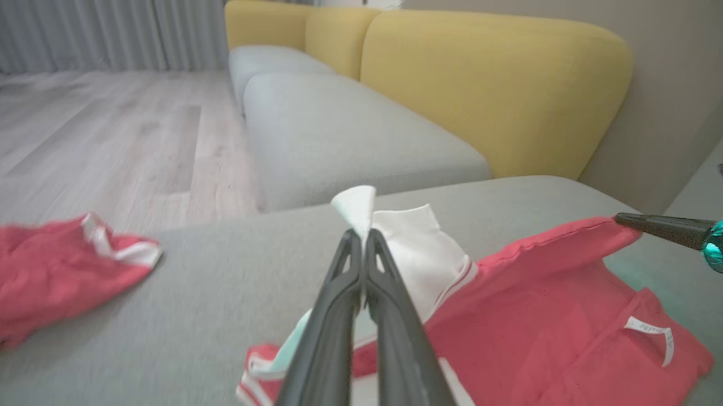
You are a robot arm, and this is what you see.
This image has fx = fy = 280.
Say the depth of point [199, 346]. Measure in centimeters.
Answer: Estimated at 22.5 cm.
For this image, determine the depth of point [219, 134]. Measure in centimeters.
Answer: About 155.0 cm.
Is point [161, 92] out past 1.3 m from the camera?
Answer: yes
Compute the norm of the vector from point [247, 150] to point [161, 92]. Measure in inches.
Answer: About 55.3 in apart.
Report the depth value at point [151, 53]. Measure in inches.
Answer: Roughly 107.1 in from the viewpoint.
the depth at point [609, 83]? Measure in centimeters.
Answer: Estimated at 64.7 cm.
